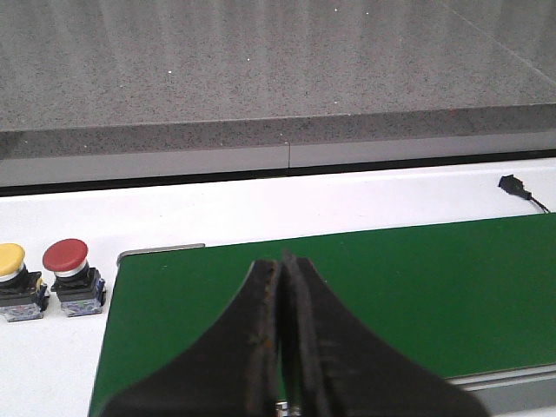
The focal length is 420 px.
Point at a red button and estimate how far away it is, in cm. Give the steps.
Location: (66, 254)
Opposite edges: (43, 255), (86, 255)
Apparent size = 86 - 43 = 43 px
Real size: about 3.8 cm
Depth = focal length * real size / apparent size = 420 * 3.8 / 43 = 37.1 cm
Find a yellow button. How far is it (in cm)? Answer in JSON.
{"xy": [12, 254], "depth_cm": 38.8}
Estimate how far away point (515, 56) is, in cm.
67.7
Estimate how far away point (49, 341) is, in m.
0.402
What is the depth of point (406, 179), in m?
0.589
